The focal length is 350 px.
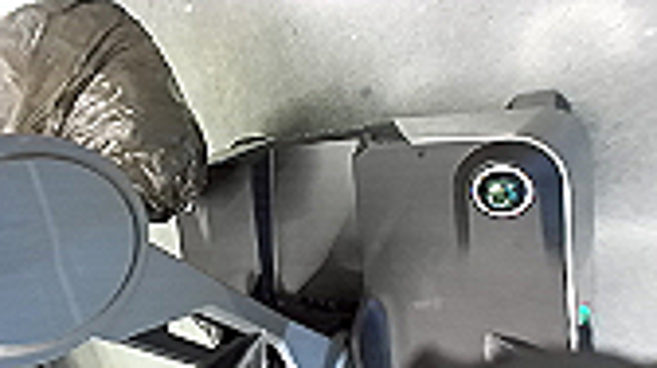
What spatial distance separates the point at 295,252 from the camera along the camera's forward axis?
57.4cm

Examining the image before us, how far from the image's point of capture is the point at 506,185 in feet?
1.096

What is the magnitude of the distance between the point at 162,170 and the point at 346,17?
0.458 meters

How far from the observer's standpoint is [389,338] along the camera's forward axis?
439mm

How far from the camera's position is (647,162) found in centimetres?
49.5

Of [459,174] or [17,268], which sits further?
[459,174]

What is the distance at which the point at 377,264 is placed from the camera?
44.4 cm

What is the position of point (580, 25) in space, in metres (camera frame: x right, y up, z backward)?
(0.361, 0.226, -0.501)

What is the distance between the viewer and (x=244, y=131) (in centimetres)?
91.1

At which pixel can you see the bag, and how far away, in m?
[107,99], 0.430 m

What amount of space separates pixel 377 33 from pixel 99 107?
1.560 feet

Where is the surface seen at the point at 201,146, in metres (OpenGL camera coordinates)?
(-0.184, 0.055, -0.517)

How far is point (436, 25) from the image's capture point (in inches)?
23.75

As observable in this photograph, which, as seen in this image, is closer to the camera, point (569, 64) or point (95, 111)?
point (95, 111)

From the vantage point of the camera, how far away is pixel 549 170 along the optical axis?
0.326 m

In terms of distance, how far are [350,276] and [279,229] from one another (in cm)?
14.8

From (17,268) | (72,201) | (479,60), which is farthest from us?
(479,60)

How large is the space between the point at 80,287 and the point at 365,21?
0.621m
